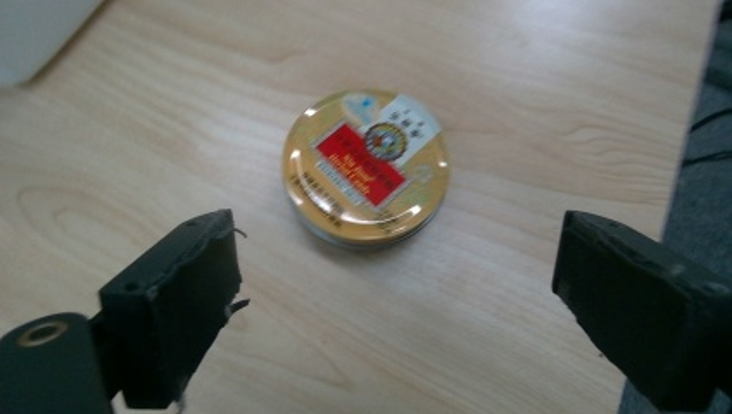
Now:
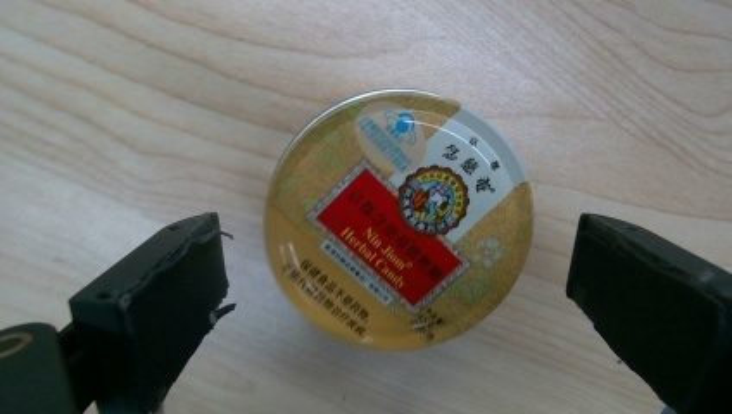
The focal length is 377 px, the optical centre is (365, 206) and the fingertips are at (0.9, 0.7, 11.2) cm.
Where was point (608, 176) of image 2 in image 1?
[510, 167]
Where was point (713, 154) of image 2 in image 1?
[577, 155]
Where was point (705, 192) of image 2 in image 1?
[581, 179]
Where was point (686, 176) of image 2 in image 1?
[563, 168]
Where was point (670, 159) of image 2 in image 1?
[549, 157]
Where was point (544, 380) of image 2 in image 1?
[505, 335]
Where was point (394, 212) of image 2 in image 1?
[361, 147]
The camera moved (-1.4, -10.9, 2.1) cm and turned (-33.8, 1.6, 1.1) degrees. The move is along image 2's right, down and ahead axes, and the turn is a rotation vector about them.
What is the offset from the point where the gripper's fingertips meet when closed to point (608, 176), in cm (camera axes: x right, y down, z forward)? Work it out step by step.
Match in image 1: (510, 167)
Lens distortion: small
Without the rotation = (510, 167) rotated by (33.8, -1.6, -1.1) degrees = (535, -109)
Shift in y = -109 - 176 = -285 px
Pixels from centre = -109 - 206 = -315 px
Depth = (focal length · move down - pixels from centre · move ahead) / shift = (377 · (-10.9) - (-315) · 2.1) / (-285) = (-4109.3 - (-661.5)) / (-285) = -3447.8 / (-285) = 12.1 cm
Right of the camera = (x - centre x) · depth / focal length = (608 - 365) · 12.1 / 377 = 7.8 cm
Down from the camera = (y - centre y) · depth / focal length = (176 - 206) · 12.1 / 377 = -1.0 cm
From the fingertips = (right, down, depth) - fingertips = (7.8, -1.0, 12.1) - (0.9, 0.7, 11.2) = (6.9, -1.7, 0.9) cm
Between the fingers? no
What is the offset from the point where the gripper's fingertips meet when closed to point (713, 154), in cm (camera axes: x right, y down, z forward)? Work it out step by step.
Match in image 1: (577, 155)
Lens distortion: small
Without the rotation = (577, 155) rotated by (33.8, -1.6, -1.1) degrees = (625, -130)
Shift in y = -130 - 154 = -284 px
Pixels from centre = -130 - 206 = -336 px
Depth = (focal length · move down - pixels from centre · move ahead) / shift = (377 · (-10.9) - (-336) · 2.1) / (-284) = (-4109.3 - (-705.6)) / (-284) = -3403.7 / (-284) = 12.0 cm
Right of the camera = (x - centre x) · depth / focal length = (713 - 365) · 12.0 / 377 = 11.1 cm
Down from the camera = (y - centre y) · depth / focal length = (154 - 206) · 12.0 / 377 = -1.7 cm
From the fingertips = (right, down, depth) - fingertips = (11.1, -1.7, 12.0) - (0.9, 0.7, 11.2) = (10.2, -2.4, 0.8) cm
Between the fingers? no
